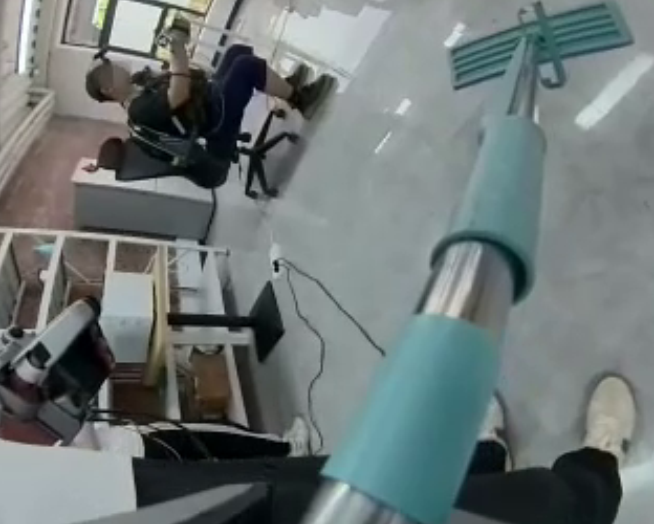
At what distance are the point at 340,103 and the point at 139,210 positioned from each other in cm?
240.6

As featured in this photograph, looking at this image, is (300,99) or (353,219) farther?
(300,99)

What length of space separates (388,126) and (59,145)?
4.739 m

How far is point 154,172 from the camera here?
64.17 inches

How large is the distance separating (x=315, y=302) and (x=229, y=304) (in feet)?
4.231

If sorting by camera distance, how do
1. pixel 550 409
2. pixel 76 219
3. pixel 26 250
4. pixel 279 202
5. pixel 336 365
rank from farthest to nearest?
pixel 76 219, pixel 26 250, pixel 279 202, pixel 336 365, pixel 550 409

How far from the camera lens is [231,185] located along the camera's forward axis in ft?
9.321

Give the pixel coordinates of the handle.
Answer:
[468, 313]

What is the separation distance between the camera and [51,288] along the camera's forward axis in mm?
1688

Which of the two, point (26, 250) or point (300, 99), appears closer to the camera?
point (300, 99)

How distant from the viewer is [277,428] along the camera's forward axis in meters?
1.595

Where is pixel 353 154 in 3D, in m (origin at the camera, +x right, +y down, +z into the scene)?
(0.116, -0.478, 1.408)

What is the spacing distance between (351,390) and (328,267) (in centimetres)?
56.1

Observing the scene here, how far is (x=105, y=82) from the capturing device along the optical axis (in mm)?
1436

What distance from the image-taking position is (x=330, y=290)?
1.403m

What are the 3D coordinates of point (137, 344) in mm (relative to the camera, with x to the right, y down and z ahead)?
(-957, 380, 1382)

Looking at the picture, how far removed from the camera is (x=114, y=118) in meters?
4.698

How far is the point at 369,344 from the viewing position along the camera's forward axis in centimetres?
114.3
